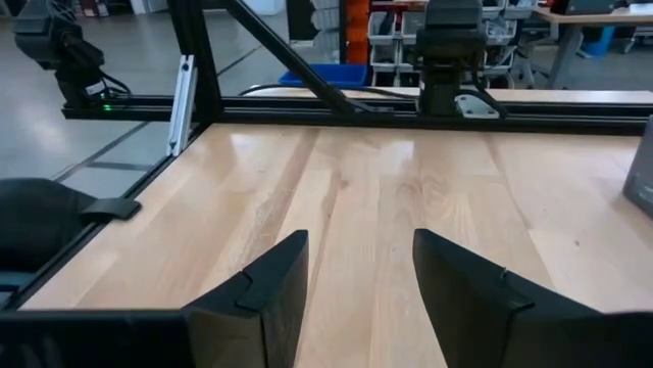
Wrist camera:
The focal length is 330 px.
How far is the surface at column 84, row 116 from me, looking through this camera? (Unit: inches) Approximately 22.8 inches
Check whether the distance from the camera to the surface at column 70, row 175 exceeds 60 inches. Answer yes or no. Yes
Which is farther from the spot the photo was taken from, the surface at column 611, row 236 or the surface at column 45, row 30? The surface at column 45, row 30
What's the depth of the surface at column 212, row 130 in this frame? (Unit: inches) Approximately 20.6 inches
